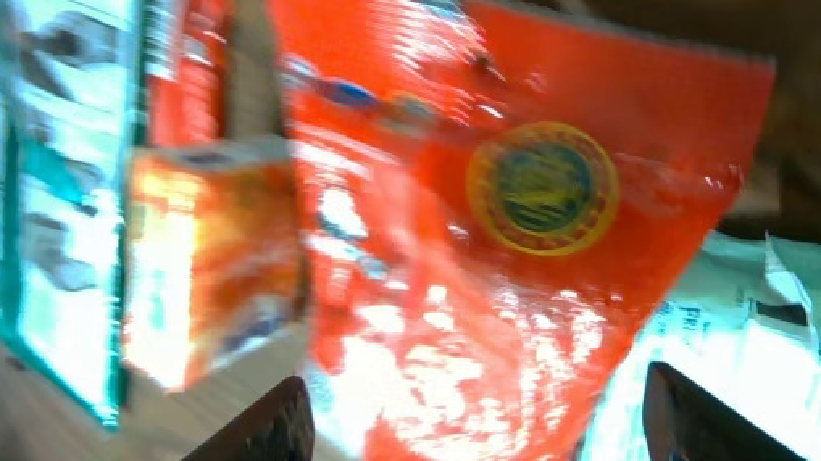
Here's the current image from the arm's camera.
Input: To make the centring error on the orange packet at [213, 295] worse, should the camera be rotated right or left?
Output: Right.
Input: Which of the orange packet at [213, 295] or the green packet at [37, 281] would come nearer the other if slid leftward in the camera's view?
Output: The orange packet.
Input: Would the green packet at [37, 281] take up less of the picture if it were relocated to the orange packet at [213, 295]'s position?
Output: No.
